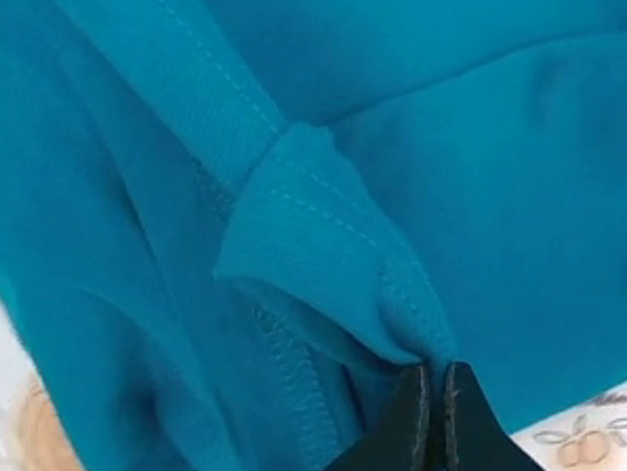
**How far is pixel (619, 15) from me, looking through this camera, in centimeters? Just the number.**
19.3

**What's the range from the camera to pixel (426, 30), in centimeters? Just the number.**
19.5

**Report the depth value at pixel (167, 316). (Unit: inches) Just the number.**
6.4

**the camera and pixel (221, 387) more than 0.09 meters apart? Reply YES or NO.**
YES

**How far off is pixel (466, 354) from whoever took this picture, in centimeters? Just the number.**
20.0

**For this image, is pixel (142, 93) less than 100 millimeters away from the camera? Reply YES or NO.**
NO

